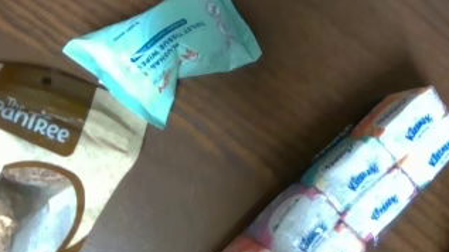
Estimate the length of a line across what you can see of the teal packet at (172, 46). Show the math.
Actual size ~ 11.5 cm
Opposite edges: (109, 88), (234, 7)
Size in pixels = sqrt((234 - 109)**2 + (88 - 7)**2) = 149 px
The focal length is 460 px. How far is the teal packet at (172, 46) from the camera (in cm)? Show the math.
Depth = focal length * actual size / size in pixels = 460 * 11.5 / 149 = 35.5 cm
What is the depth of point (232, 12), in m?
0.356
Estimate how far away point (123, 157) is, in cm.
34.0
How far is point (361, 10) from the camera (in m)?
0.395
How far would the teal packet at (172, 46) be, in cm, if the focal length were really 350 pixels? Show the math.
Depth = focal length * actual size / size in pixels = 350 * 11.5 / 149 = 27.0 cm
